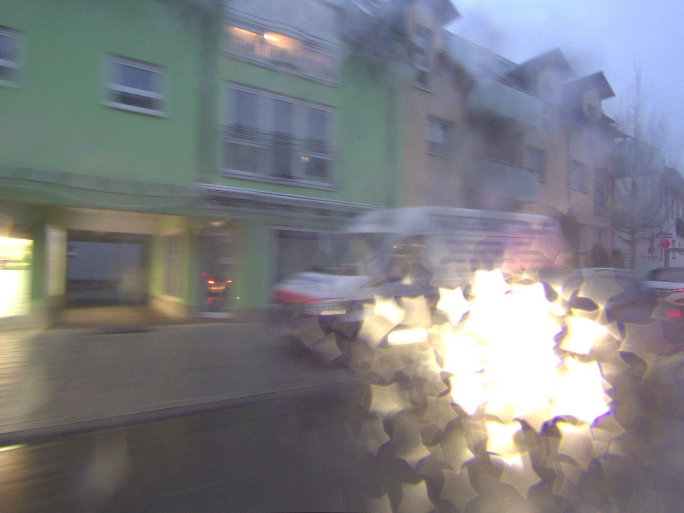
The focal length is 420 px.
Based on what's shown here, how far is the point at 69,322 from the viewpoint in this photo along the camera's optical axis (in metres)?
8.47

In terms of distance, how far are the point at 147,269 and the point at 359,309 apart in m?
11.6

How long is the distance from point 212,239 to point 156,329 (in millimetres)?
2858

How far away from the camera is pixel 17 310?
8.43 m

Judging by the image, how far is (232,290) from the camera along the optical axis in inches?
395

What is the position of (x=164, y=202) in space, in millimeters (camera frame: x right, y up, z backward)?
(-3880, 1131, -8980)

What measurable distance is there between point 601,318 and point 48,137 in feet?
31.3

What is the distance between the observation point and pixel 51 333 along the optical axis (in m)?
7.38

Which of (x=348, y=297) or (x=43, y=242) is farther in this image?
(x=43, y=242)

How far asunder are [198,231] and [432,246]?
6171 millimetres

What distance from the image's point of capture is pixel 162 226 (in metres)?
12.7

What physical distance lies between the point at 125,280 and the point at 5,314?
19393 mm

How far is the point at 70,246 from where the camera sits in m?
24.7

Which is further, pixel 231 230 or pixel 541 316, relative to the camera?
pixel 231 230

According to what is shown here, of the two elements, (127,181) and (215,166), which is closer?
(127,181)

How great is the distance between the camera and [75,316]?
31.8ft

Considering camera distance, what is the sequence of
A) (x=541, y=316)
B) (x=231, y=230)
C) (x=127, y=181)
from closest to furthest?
(x=541, y=316)
(x=127, y=181)
(x=231, y=230)

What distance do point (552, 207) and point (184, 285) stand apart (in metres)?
15.9

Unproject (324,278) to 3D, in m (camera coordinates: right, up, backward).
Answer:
(-0.28, -0.34, -6.56)

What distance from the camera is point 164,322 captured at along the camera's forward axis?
9.03 m

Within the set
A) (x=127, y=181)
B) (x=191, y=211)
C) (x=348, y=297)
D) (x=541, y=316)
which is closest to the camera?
(x=541, y=316)

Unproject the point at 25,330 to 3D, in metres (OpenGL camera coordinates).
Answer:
(-5.93, -1.33, -7.58)

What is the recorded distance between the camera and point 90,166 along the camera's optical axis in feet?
27.3
